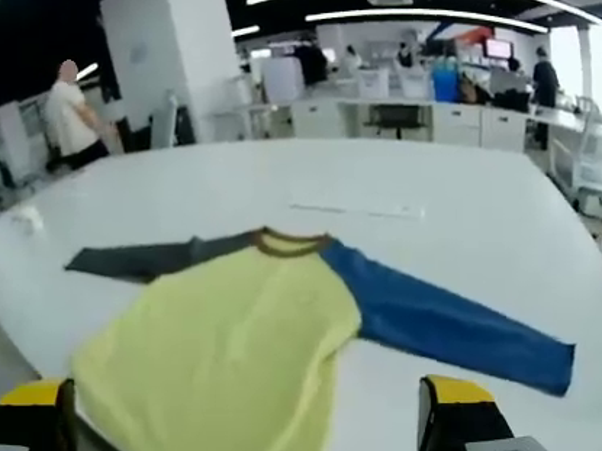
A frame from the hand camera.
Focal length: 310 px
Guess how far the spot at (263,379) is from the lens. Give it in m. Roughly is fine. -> 0.31 metres.
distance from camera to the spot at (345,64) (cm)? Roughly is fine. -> 587 centimetres.
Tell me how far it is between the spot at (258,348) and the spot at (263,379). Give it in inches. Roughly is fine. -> 2 inches.
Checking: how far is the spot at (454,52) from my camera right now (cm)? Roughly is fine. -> 468 centimetres.
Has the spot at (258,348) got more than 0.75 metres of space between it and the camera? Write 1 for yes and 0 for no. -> 0
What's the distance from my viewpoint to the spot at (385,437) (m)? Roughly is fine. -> 0.24 metres.
